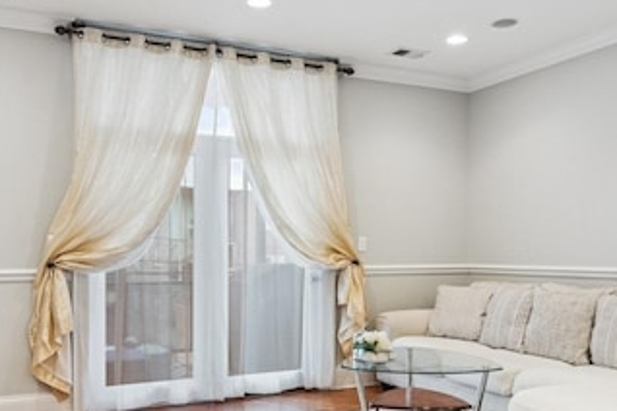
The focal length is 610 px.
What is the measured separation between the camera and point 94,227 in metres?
4.10

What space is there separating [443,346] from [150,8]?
3.12m

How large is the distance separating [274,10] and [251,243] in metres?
1.72

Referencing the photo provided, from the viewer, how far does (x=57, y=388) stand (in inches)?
155

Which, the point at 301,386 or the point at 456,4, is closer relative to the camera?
the point at 456,4

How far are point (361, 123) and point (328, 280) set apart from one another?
1397 millimetres

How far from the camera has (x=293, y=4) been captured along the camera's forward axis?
4.09 meters

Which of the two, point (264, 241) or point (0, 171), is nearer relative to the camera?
point (0, 171)

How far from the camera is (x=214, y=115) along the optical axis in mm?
4706

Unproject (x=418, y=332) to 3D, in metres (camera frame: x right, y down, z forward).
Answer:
(0.90, 1.06, 4.99)

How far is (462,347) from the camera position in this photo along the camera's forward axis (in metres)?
4.37

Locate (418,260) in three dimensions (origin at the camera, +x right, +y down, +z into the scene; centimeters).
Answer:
(99, 52, 554)

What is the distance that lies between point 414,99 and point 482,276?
172 centimetres

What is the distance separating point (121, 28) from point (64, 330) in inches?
85.0

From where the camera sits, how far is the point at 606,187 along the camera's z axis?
179 inches

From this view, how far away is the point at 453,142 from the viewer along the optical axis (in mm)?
5804

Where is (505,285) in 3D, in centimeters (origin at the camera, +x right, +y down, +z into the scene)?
(157, 66, 489)

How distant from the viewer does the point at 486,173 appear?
5640 millimetres

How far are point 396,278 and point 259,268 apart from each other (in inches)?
52.8

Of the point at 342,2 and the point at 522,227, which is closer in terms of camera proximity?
the point at 342,2

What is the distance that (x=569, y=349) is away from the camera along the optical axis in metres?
3.89
